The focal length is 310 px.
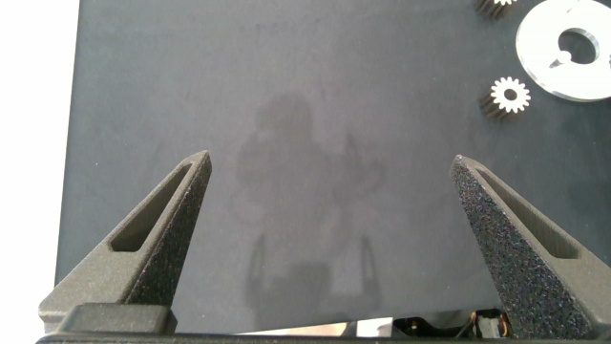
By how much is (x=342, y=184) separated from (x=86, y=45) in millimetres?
353

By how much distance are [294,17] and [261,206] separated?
239 millimetres

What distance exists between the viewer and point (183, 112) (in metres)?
0.355

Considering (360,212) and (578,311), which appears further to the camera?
(360,212)

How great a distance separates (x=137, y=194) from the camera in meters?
0.332

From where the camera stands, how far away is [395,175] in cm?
33.8

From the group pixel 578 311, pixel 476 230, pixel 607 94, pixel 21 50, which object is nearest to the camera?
pixel 578 311

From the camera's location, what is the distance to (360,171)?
1.114 feet

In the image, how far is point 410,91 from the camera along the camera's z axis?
1.188ft

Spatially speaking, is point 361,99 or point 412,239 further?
point 361,99

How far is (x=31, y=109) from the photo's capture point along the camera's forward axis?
0.355 meters

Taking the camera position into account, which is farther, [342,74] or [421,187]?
[342,74]

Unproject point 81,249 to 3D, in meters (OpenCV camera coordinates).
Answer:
(-0.231, 0.081, 0.317)

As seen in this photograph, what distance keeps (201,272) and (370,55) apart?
310mm

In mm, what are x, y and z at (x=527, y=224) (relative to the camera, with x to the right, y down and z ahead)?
(66, 16, 91)

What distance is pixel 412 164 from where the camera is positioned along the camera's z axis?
0.341 m

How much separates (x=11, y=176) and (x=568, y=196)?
0.607 m

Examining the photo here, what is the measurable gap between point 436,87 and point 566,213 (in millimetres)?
194

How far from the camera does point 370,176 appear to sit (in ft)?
1.109

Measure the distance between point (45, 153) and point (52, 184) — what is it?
0.039 meters

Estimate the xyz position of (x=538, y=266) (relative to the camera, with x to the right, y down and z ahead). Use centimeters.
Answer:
(5.8, 2.4, 7.6)

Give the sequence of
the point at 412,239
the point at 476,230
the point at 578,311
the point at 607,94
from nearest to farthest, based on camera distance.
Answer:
the point at 578,311, the point at 476,230, the point at 412,239, the point at 607,94

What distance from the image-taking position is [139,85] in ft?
1.188
